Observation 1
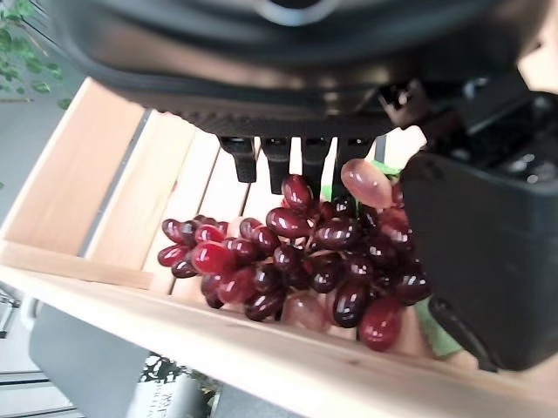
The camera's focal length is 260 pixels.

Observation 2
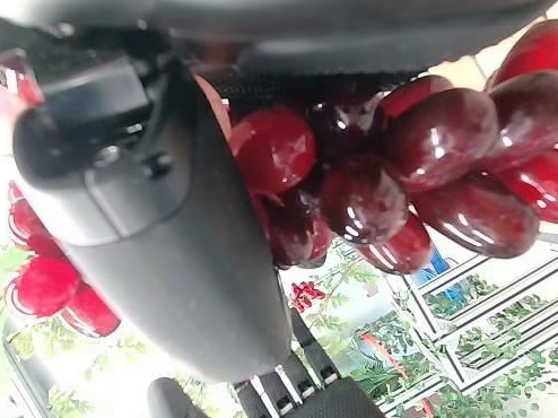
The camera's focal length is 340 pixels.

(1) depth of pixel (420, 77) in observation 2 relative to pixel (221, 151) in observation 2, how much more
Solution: Approximately 3.3 cm.
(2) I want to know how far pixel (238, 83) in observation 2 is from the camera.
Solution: 7.6 cm from the camera.
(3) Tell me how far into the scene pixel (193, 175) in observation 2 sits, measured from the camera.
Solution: Estimated at 5.9 cm.
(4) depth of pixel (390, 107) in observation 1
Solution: Pixel (390, 107) in observation 1 sits about 6.3 cm away.
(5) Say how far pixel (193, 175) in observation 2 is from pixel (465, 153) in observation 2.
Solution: I'd say 6.8 cm.
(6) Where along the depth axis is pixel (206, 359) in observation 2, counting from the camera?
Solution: Depth: 8.3 cm.
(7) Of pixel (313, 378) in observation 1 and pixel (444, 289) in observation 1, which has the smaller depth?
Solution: Pixel (313, 378) in observation 1 sits closer.
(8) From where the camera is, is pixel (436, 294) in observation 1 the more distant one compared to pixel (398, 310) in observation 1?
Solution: no
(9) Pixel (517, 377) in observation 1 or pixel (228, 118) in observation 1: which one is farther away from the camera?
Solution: The more distant is pixel (517, 377) in observation 1.
